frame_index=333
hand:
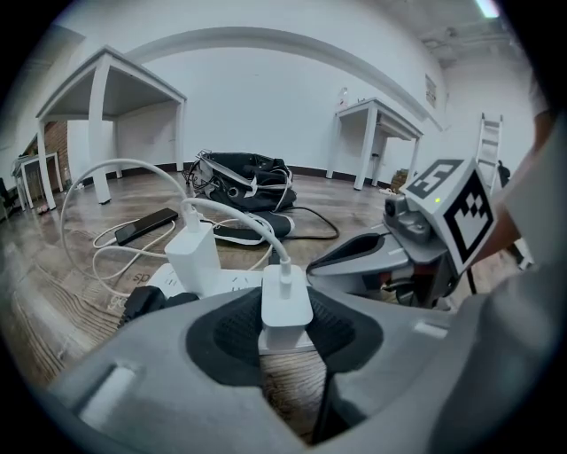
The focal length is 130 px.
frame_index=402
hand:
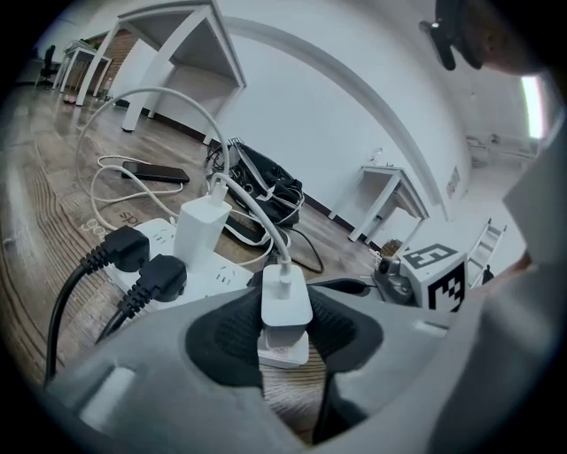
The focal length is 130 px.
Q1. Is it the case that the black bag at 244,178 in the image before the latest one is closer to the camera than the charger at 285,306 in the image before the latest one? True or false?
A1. false

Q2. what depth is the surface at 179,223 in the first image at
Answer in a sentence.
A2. Its depth is about 29.3 centimeters.

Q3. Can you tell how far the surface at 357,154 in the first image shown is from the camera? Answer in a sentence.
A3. That's 142.3 centimeters.

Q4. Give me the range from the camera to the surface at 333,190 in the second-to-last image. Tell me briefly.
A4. About 85.8 centimeters from the camera.

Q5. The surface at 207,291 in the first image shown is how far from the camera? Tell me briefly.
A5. 11.6 centimeters or so.

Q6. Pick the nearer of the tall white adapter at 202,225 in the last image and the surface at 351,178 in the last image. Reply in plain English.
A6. Looks like the tall white adapter at 202,225 in the last image.

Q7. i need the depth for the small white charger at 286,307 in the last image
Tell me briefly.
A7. Depth: 7.4 centimeters.

